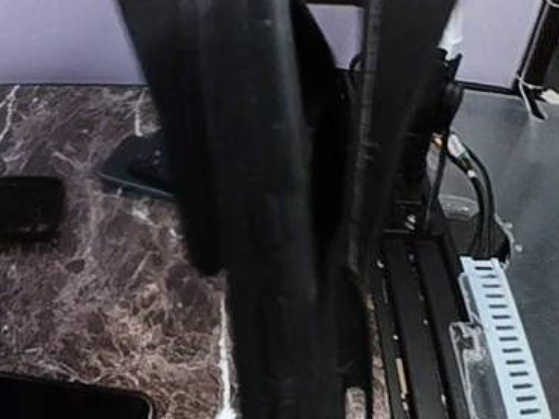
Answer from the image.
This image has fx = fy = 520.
Query: How much distance separates the camera from point (95, 53)? (Unit: centimeters) A rough figure will do. Tell me briefly.
Result: The range from the camera to point (95, 53) is 65 cm.
Query: From this vantage point, how far off is point (534, 226)? (Unit: centimeters) A rough figure will do. Tell me briefly.
Result: Point (534, 226) lies at roughly 48 cm from the camera.
Query: distance camera point (261, 101)
(Unit: centimeters) A rough figure will do. Tell me briefly.
Result: Point (261, 101) has a depth from the camera of 6 cm.
Query: what is distance of point (39, 94) to the camera
(Unit: centimeters) A rough figure will do. Tell me briefly.
Result: Point (39, 94) appears at a camera distance of 58 cm.
Query: How far away from the viewer does point (172, 360) sit? (Unit: centimeters) A rough figure will do. Tell me briefly.
Result: The image puts point (172, 360) at a depth of 35 cm.
